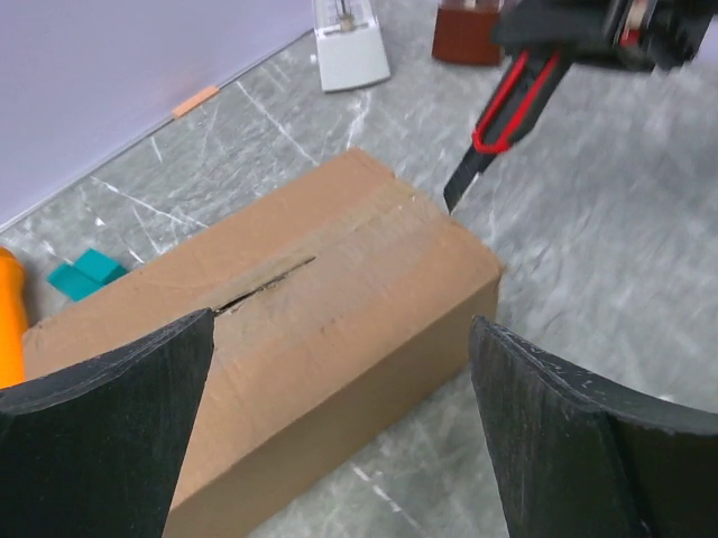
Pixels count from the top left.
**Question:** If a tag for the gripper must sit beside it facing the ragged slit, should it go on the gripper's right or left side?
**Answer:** left

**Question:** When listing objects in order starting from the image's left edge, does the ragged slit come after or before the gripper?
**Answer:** before

